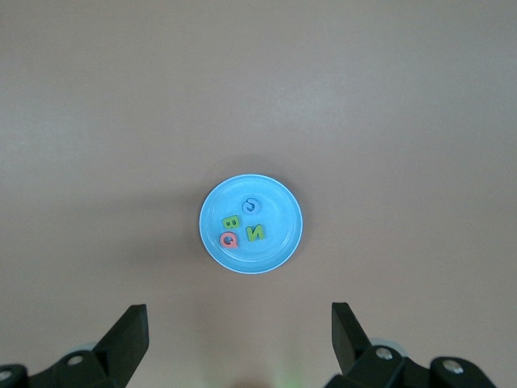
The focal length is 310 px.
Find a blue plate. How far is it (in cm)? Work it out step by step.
Position in the image: (250, 218)
Edge pixels: (199, 224), (302, 224)
Apparent span = 302 − 199 = 103 px
True span ≈ 19.7 cm
Depth = focal length × true span ÷ apparent span = 310 × 19.7 ÷ 103 = 59.3 cm
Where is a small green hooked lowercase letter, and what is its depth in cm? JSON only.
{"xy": [255, 234], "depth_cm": 61.7}
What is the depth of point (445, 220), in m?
0.62
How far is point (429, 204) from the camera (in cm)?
61.8
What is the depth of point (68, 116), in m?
0.59
